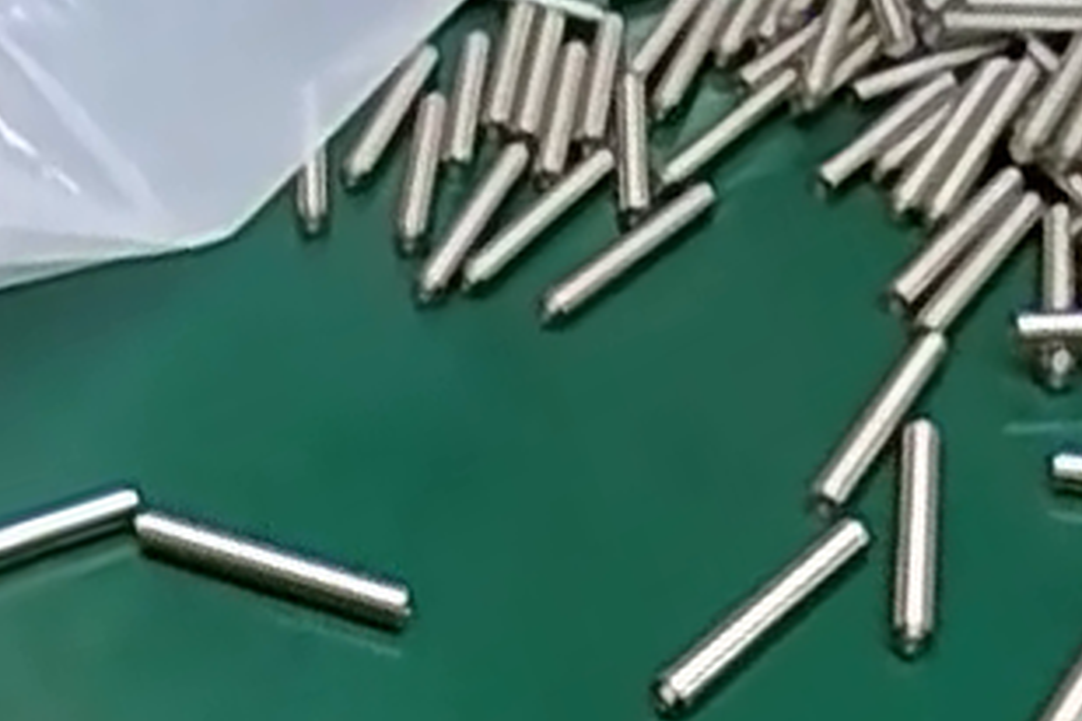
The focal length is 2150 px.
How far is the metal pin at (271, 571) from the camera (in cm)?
41.5
